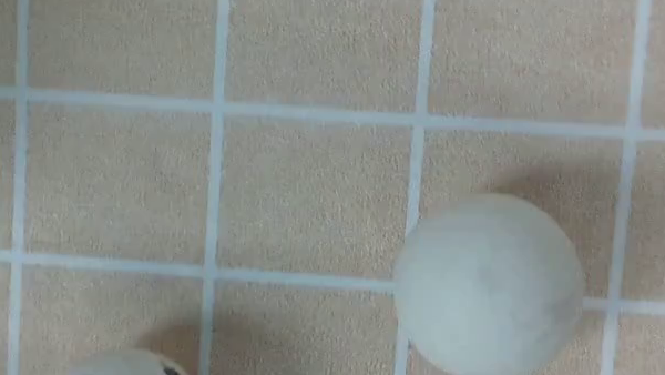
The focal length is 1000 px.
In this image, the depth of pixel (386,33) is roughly 23.5 cm.
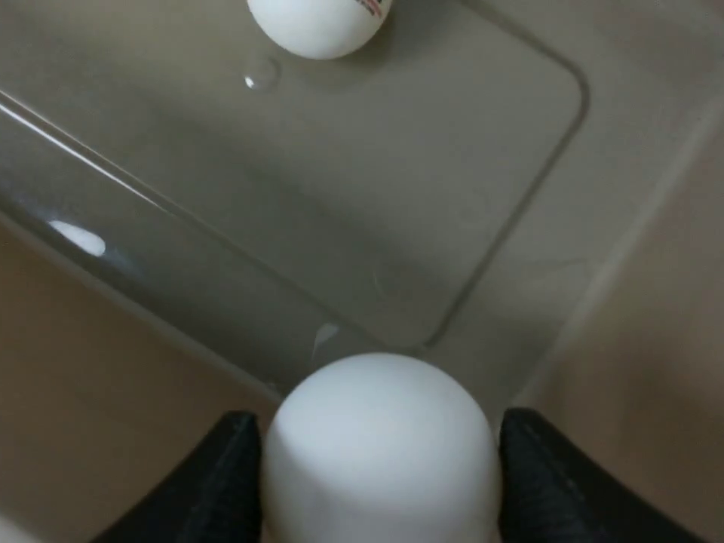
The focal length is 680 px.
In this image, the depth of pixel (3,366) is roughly 15.4 cm.
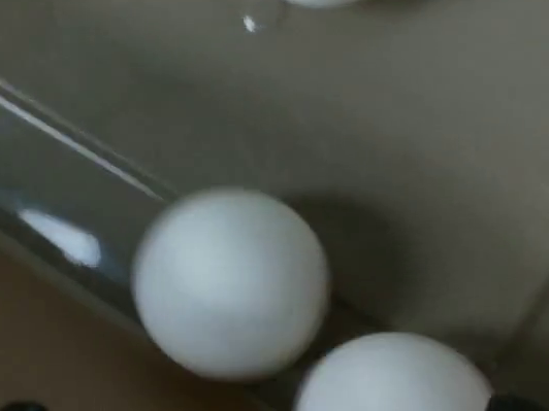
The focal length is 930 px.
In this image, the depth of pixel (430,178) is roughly 20.7 cm.
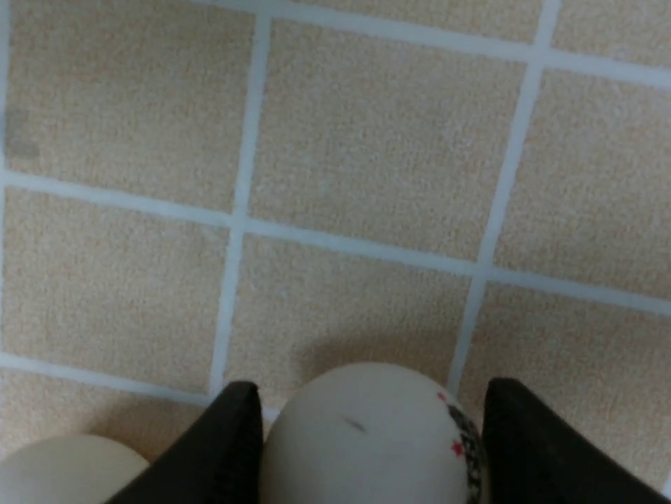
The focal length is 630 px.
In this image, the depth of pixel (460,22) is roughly 10.9 cm.
